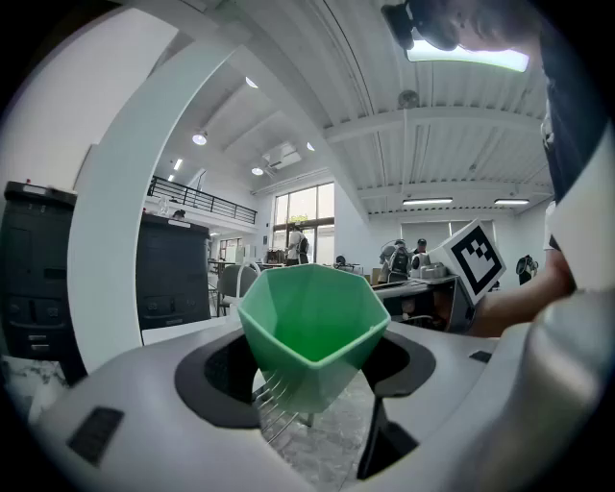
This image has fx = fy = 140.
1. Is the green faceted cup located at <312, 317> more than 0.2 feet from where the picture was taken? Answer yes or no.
Yes.
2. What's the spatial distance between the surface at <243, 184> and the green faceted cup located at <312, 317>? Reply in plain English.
They're about 24.9 feet apart.
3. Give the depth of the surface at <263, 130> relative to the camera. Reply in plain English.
12.9 feet or so.
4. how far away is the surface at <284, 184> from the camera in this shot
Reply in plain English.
The surface at <284, 184> sits about 20.5 feet away.
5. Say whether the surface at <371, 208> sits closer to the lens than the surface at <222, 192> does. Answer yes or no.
Yes.
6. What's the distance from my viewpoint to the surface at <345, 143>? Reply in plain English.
Roughly 6.2 feet.
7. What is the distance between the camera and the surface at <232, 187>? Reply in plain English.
It's about 19.8 feet away.
